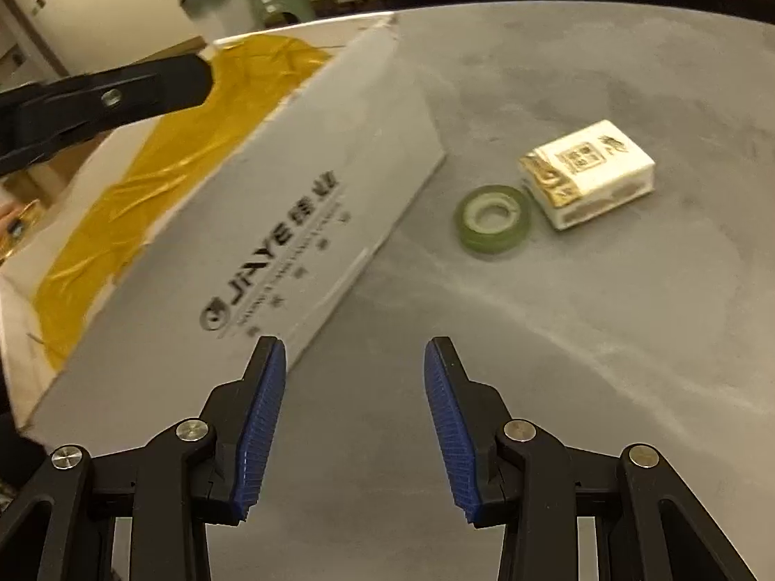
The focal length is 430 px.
1. Is the measured width of the green tape roll below 0.02 meters?
No
2. Centring the box at (593, 170) horizontally in the frame: does it need to travel right or left?
left
3. From the box at (593, 170) to the green tape roll at (493, 217): what is the 3D move in camera-relative left/right, up/down and forward/back? Measure in meters. Positive means left and up and forward.
[0.05, -0.03, 0.04]
